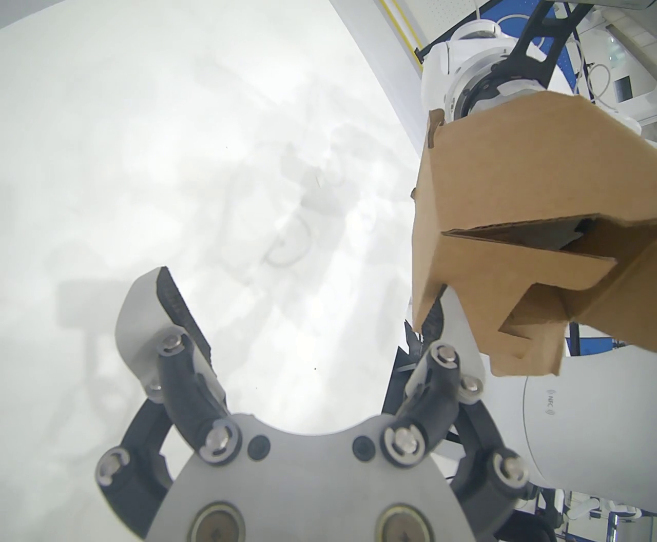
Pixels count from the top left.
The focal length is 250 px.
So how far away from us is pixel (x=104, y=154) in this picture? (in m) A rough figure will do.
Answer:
Somewhere near 0.19 metres.
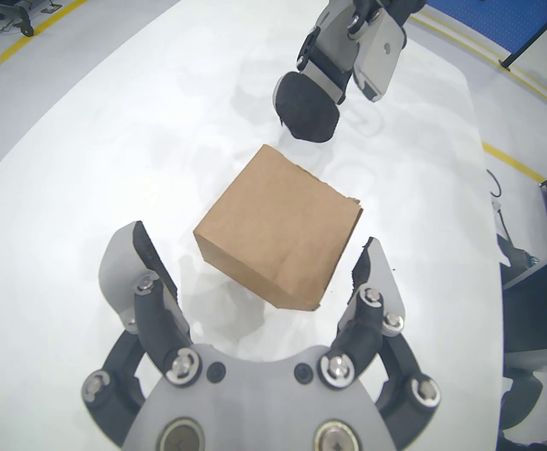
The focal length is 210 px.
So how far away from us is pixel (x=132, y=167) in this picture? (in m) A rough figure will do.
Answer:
Somewhere near 0.20 metres.
